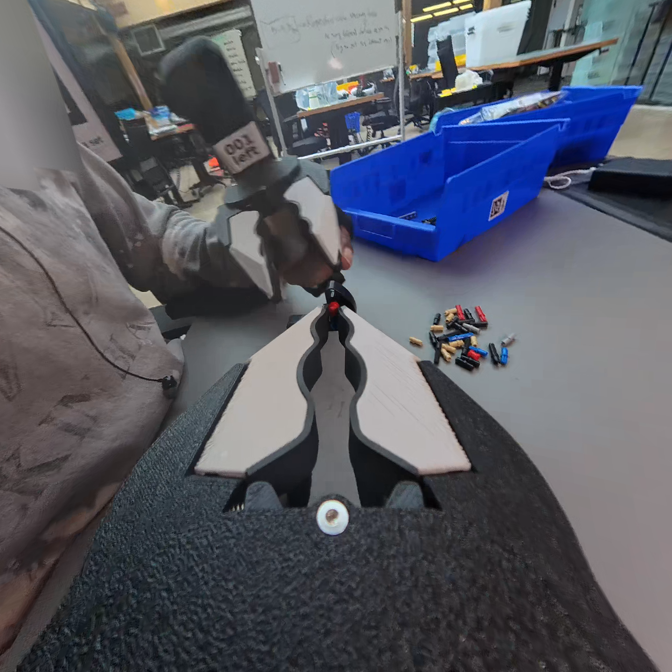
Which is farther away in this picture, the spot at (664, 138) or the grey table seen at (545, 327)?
The spot at (664, 138).
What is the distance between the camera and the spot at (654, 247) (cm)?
~31.6cm.
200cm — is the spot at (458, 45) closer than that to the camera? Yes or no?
No.
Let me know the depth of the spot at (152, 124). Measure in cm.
~373.7cm.
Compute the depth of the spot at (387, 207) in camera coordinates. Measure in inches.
~20.7in.
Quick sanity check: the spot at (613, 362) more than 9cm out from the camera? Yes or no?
Yes.
